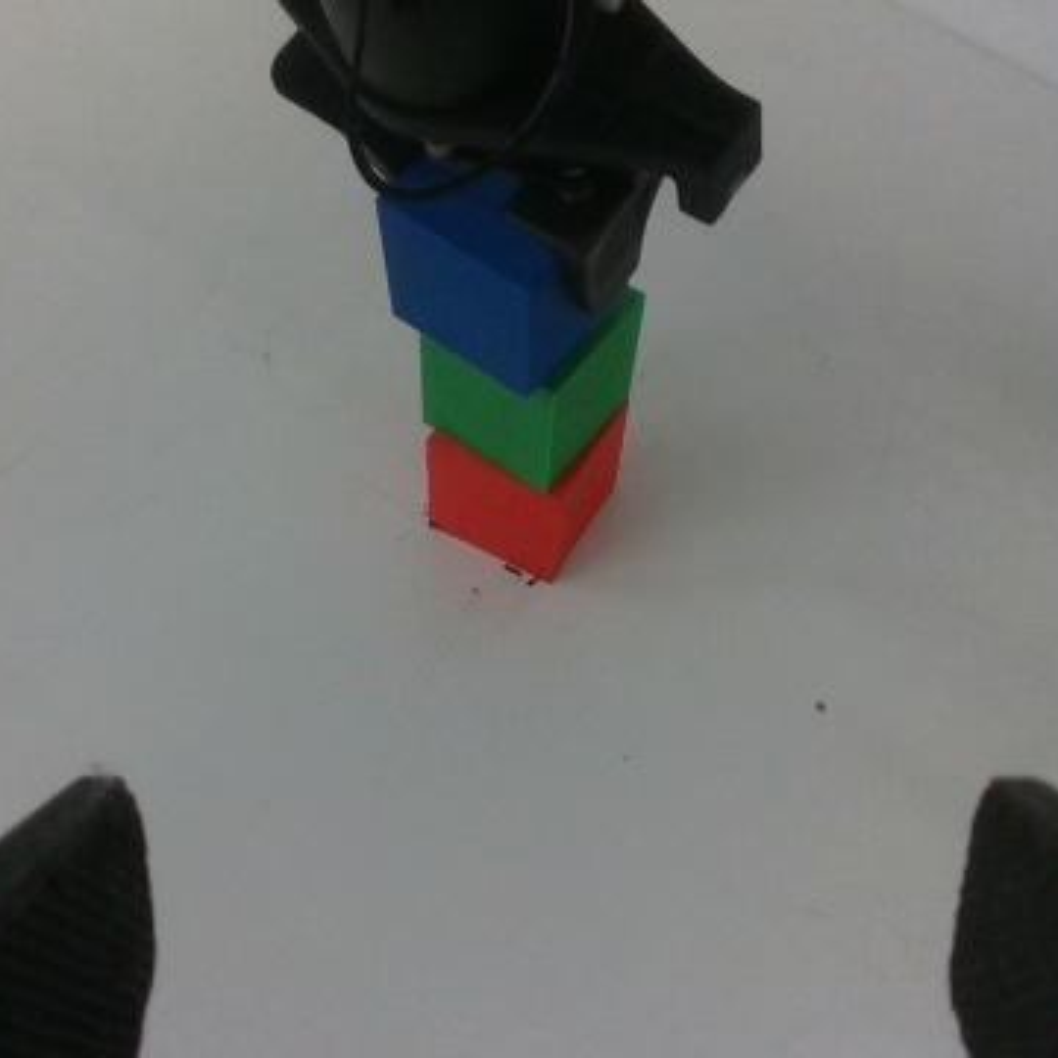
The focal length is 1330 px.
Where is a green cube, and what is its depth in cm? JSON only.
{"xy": [530, 430], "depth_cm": 40.1}
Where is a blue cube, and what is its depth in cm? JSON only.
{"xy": [477, 295], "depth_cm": 34.3}
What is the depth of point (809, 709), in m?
0.442
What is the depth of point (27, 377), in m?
0.512
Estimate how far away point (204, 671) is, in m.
0.447
